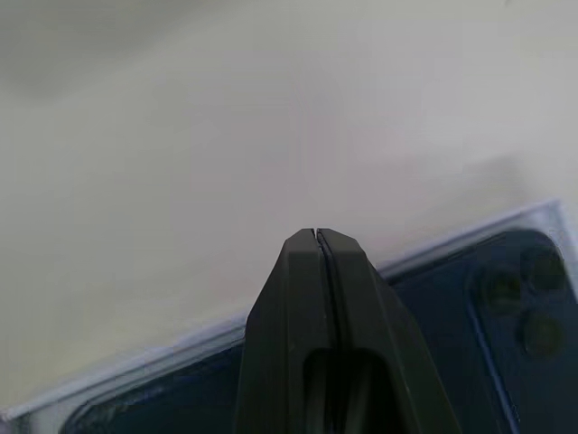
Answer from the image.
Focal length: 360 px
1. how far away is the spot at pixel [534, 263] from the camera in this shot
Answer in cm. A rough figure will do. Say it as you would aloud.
Eleven centimetres.
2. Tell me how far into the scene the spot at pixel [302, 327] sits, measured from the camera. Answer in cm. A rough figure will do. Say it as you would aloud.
Six centimetres.
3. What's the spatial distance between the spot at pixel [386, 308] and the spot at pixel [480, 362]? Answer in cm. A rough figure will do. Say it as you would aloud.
Six centimetres.
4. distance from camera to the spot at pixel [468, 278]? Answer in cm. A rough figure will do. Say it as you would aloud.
Eleven centimetres.
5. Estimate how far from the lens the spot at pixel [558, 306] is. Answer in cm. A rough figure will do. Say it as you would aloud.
Eleven centimetres.
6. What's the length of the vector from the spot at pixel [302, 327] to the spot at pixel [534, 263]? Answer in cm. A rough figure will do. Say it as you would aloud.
Nine centimetres.
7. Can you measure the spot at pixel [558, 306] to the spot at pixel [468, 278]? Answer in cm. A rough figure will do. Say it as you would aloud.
Three centimetres.
